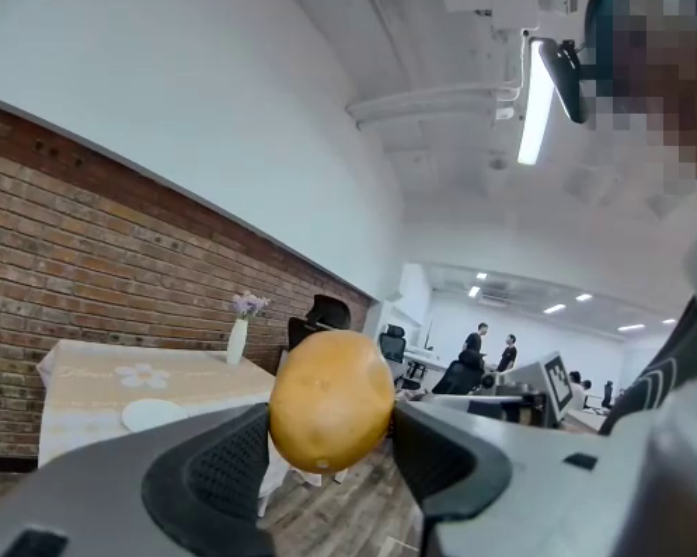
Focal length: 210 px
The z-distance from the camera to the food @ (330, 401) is 77mm.
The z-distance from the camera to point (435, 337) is 6220mm.
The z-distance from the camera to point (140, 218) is 660mm.
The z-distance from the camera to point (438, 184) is 2837mm.
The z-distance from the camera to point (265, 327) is 1377mm.
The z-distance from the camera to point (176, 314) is 839mm.
